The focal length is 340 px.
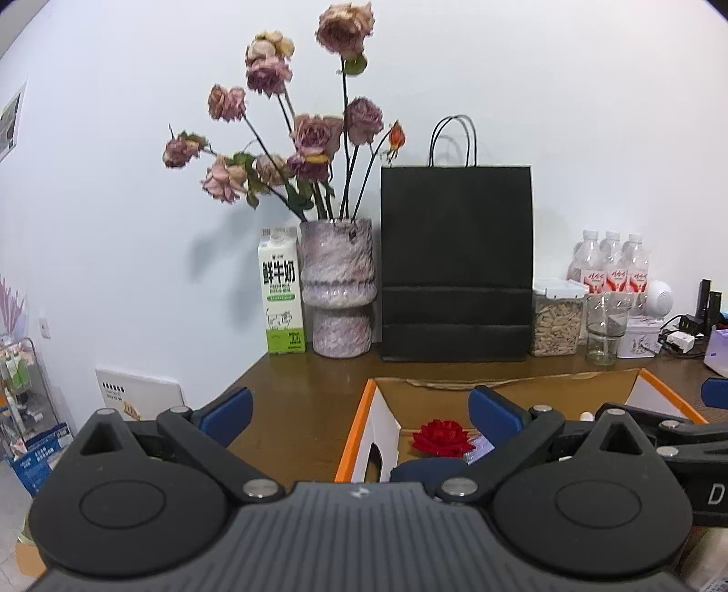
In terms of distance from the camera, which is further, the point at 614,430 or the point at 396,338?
the point at 396,338

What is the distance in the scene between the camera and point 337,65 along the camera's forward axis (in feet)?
1.935

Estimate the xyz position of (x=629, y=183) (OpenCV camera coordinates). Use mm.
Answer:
(583, -263, 534)

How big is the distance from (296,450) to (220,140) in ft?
2.220

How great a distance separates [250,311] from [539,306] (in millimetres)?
603

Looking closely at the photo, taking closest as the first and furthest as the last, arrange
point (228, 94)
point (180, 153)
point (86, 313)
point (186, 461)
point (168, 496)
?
point (168, 496) < point (186, 461) < point (228, 94) < point (180, 153) < point (86, 313)

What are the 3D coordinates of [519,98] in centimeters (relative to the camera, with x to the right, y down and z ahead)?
(32.1, -41.8, 54.4)

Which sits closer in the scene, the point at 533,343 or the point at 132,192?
the point at 533,343

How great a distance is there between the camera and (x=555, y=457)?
0.082m

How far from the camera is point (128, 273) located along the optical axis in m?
0.799

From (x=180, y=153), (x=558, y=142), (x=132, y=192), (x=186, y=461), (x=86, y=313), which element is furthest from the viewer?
(x=86, y=313)

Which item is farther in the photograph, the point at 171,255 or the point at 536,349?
the point at 171,255

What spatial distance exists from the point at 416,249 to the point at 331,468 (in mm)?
367

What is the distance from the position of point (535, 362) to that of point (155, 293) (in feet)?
2.974

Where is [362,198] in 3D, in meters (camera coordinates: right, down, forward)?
(0.002, -0.206, 0.643)

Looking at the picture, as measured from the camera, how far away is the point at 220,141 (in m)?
0.670

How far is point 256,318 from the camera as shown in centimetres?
75.3

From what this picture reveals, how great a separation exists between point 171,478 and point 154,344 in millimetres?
957

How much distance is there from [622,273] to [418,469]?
0.594 metres

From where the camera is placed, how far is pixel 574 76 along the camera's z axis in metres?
0.502

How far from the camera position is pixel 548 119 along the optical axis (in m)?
0.544

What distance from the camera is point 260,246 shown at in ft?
1.983

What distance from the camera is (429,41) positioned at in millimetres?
545
